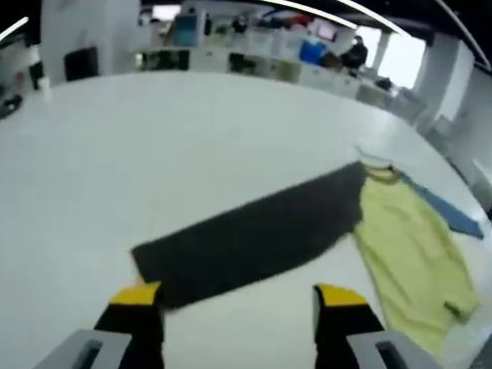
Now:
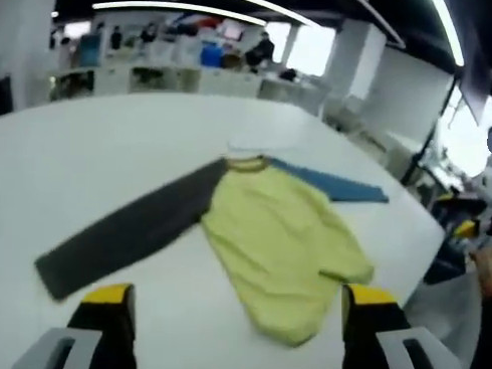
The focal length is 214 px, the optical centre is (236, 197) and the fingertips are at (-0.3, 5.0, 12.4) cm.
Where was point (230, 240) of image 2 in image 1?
[380, 257]
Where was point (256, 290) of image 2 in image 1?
[398, 314]
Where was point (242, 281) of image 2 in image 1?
[389, 302]
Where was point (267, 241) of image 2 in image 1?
[408, 264]
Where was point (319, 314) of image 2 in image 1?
[439, 346]
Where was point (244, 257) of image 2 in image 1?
[390, 278]
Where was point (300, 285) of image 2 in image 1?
[431, 314]
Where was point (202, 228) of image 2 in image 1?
[355, 239]
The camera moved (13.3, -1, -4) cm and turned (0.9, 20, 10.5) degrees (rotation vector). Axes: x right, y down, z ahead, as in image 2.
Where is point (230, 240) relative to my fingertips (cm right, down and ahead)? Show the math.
Match in image 1: (380, 257)
Lens distortion: too large to triangulate
Estimated depth ~ 34.5 cm
Right of the camera ~ -1.0 cm
Down from the camera ~ 7.1 cm
From the fingertips = (right, down, depth) - fingertips = (-1.0, 7.1, 34.5) - (-0.3, 5.0, 12.4) = (-0.7, 2.1, 22.1) cm
Would closing now pinch that exact spot? no
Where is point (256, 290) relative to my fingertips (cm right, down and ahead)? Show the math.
Match in image 1: (398, 314)
Lens distortion: too large to triangulate
Estimated depth ~ 28.7 cm
Right of the camera ~ 2.9 cm
Down from the camera ~ 13.4 cm
From the fingertips = (right, down, depth) - fingertips = (2.9, 13.4, 28.7) - (-0.3, 5.0, 12.4) = (3.2, 8.4, 16.3) cm
Would closing now pinch that exact spot? no
